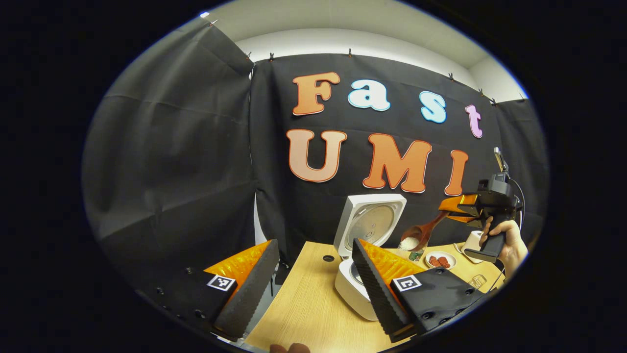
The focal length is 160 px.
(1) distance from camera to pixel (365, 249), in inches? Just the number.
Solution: 4.7
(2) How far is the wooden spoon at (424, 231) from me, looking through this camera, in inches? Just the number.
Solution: 11.2
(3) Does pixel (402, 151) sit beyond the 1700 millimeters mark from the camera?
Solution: no
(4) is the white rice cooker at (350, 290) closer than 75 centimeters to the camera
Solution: yes
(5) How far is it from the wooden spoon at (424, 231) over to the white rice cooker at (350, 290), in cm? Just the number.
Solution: 27.6
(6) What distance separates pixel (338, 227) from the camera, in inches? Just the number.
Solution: 16.6
